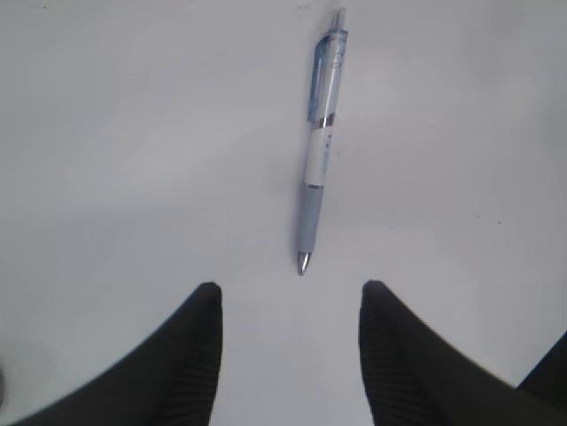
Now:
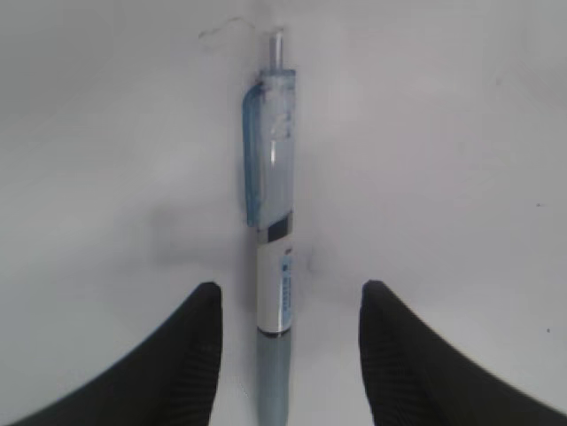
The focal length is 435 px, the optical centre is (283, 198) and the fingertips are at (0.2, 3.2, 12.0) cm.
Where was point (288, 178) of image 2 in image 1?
[335, 92]
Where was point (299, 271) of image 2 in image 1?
[333, 153]
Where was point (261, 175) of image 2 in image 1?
[321, 87]
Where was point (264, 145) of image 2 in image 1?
[326, 70]
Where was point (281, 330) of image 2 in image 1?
[318, 184]
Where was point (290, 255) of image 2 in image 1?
[330, 139]
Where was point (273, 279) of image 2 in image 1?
[318, 151]
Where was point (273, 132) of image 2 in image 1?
[332, 63]
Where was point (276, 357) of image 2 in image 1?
[313, 201]
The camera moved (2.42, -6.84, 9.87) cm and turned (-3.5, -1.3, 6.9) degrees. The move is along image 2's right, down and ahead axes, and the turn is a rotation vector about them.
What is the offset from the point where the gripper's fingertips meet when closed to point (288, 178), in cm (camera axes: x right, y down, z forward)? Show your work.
Match in image 1: (335, 92)
Lens distortion: small
With the camera's turn undone = (335, 92) rotated by (3.5, 1.3, -6.9) degrees = (331, 57)
Parallax in y = 57 - 178 = -121 px
Pixels from centre = 57 - 198 = -141 px
Depth = (focal length * move down - pixels from centre * move ahead) / parallax = (435 * (-6.84) - (-141) * 9.87) / (-121) = (-2975.4 - (-1391.67)) / (-121) = -1583.73 / (-121) = 13.1 cm
Right of the camera = (x - centre x) * depth / focal length = (288 - 283) * 13.1 / 435 = 0.2 cm
Down from the camera = (y - centre y) * depth / focal length = (178 - 198) * 13.1 / 435 = -0.6 cm
From the fingertips = (right, down, depth) - fingertips = (0.2, -0.6, 13.1) - (0.2, 3.2, 12.0) = (0.0, -3.8, 1.1) cm
Would closing now pinch that exact spot? no
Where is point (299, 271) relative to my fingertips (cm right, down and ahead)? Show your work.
Match in image 1: (333, 153)
Lens distortion: small
With the camera's turn undone = (333, 153) rotated by (3.5, 1.3, -6.9) degrees = (336, 119)
Parallax in y = 119 - 271 = -152 px
Pixels from centre = 119 - 198 = -79 px
Depth = (focal length * move down - pixels from centre * move ahead) / parallax = (435 * (-6.84) - (-79) * 9.87) / (-152) = (-2975.4 - (-779.73)) / (-152) = -2195.67 / (-152) = 14.4 cm
Right of the camera = (x - centre x) * depth / focal length = (299 - 283) * 14.4 / 435 = 0.5 cm
Down from the camera = (y - centre y) * depth / focal length = (271 - 198) * 14.4 / 435 = 2.4 cm
From the fingertips = (right, down, depth) - fingertips = (0.5, 2.4, 14.4) - (0.2, 3.2, 12.0) = (0.3, -0.8, 2.4) cm
Would closing now pinch that exact spot? no
